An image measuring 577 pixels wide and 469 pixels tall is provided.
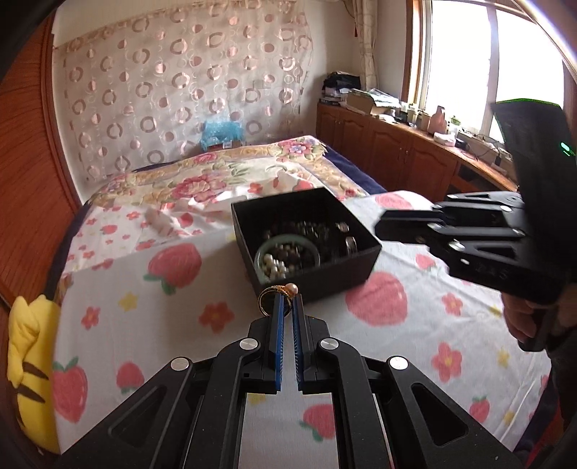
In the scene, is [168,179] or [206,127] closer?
[168,179]

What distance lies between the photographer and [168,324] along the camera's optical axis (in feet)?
0.645

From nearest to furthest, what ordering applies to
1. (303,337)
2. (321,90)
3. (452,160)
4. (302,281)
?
(303,337)
(302,281)
(452,160)
(321,90)

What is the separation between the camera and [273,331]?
88 mm

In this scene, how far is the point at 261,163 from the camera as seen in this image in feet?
3.762

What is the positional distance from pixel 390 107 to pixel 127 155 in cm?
224.9

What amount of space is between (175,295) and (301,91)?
85.47 inches

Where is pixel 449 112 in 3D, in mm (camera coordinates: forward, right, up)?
(1039, 1146, 942)

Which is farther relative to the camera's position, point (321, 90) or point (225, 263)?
point (321, 90)

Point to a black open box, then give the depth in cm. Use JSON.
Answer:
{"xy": [360, 267], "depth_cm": 21.5}

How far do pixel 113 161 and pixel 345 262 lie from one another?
84.45 inches

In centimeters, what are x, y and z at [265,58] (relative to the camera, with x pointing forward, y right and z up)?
(141.1, -19.5, 162.6)

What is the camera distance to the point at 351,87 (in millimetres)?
1638

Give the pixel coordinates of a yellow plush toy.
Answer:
(28, 346)

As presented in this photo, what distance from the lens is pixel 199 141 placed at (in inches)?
68.03

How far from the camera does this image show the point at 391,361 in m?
0.066

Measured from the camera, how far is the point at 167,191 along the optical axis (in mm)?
946

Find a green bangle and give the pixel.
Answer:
(265, 248)

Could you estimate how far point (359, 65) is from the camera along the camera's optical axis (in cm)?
155.5

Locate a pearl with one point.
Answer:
(276, 293)

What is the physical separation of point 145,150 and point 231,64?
1.059 m
